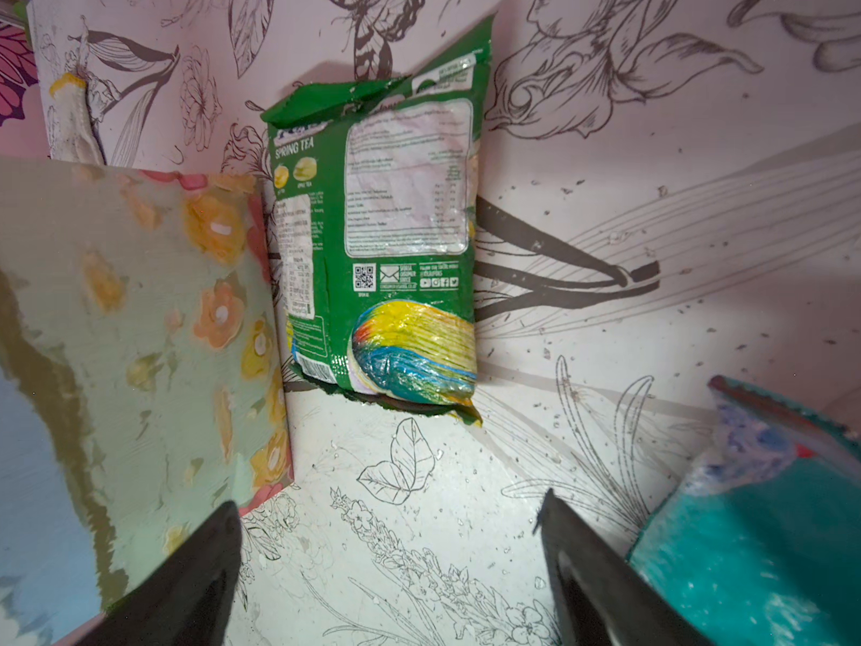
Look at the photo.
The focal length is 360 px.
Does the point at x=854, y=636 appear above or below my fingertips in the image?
below

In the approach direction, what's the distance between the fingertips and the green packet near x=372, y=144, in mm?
114

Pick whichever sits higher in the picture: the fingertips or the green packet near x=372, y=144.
the green packet near x=372, y=144

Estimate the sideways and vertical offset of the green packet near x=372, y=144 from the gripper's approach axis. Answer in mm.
left by 5, up by 78

